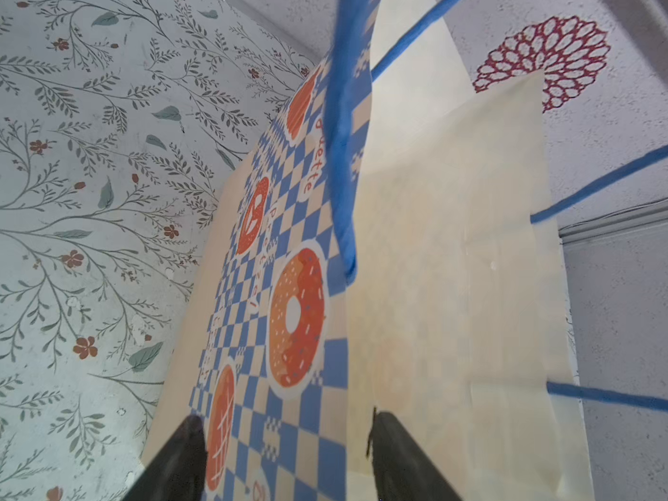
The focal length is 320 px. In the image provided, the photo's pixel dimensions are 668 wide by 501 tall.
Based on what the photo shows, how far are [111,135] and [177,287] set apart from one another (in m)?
0.166

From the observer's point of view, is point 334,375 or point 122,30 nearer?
point 334,375

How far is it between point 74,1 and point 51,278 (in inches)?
11.46

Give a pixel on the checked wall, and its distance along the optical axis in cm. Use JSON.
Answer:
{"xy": [288, 312], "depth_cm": 11.9}

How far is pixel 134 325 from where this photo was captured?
0.283 metres

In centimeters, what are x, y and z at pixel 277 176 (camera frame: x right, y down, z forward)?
(-3.2, -3.8, 17.4)

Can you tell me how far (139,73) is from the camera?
34.1cm

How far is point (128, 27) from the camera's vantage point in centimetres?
34.6

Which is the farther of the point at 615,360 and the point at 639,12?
the point at 615,360

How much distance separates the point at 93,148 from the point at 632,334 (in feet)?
3.297

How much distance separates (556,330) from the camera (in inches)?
5.99

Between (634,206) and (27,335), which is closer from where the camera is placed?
(27,335)

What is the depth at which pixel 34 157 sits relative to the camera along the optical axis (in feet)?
0.868

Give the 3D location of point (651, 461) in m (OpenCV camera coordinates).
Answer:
(0.573, 0.361, 0.674)

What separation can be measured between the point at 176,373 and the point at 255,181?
170 mm

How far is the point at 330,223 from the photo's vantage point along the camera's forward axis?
0.108 metres

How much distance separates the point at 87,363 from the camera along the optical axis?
25.6cm

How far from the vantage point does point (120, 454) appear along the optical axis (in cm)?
25.6
